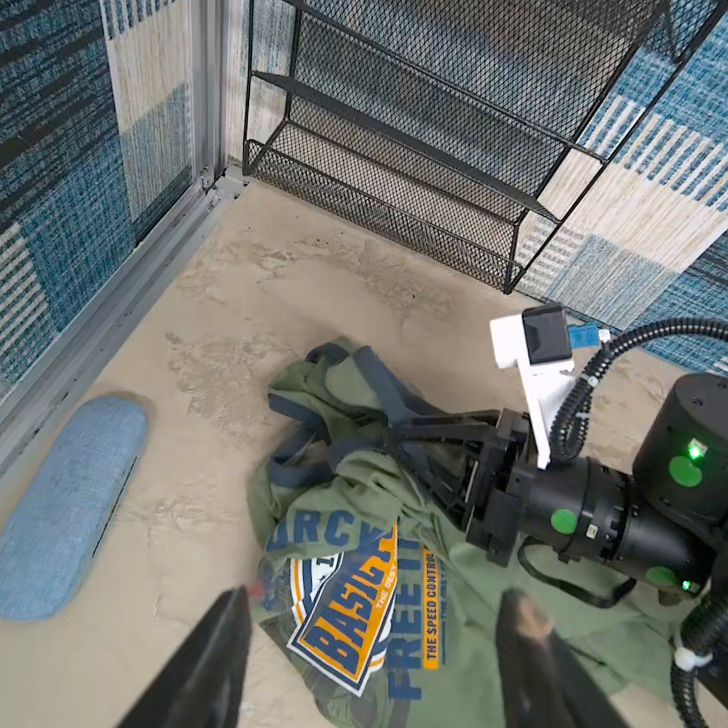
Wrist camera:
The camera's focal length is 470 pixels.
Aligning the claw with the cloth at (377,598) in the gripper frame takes 0.3 inches to the right and 9.5 inches down.
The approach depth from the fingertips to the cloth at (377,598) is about 7.3 inches.
